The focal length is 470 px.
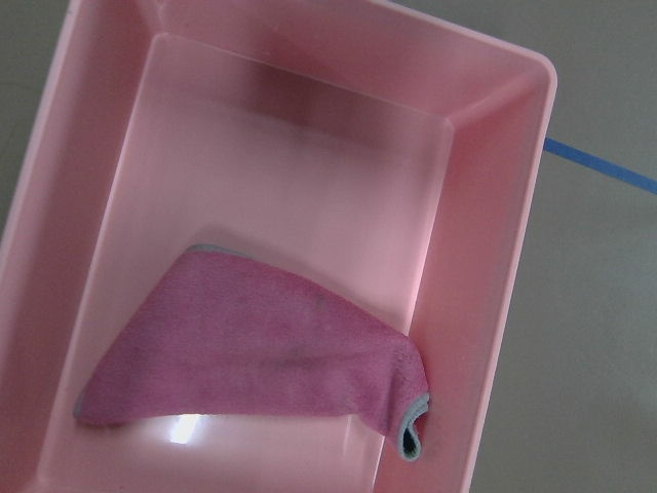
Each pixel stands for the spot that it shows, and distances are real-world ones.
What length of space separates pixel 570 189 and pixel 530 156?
0.139 m

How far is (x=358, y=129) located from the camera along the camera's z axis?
34.1 cm

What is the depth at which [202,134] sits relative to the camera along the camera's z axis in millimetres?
321

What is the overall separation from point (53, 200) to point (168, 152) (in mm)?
95

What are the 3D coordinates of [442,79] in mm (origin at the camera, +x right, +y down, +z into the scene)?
(71, -104, 300)

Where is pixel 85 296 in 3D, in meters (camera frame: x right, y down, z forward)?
(-0.158, 0.033, 0.307)

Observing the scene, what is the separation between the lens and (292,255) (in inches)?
13.07

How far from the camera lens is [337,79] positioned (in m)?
0.330

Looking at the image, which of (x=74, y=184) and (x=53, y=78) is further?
(x=74, y=184)

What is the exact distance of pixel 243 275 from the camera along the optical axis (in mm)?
308

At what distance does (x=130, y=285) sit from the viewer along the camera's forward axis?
312 millimetres

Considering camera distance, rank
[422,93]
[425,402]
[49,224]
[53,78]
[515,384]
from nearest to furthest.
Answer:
[53,78], [49,224], [425,402], [422,93], [515,384]

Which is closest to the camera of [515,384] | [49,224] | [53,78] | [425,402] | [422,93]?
[53,78]

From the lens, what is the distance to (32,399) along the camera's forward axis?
26.9 cm

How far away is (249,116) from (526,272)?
9.36 inches

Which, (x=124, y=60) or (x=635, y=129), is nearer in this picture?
(x=124, y=60)

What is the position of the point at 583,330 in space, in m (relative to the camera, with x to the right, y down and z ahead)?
(0.201, 0.068, 0.376)

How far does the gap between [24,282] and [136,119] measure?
0.440ft

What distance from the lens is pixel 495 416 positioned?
362 millimetres

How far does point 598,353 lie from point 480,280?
0.176 metres

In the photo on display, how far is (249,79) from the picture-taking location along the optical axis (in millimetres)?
327

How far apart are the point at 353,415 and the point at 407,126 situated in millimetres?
212
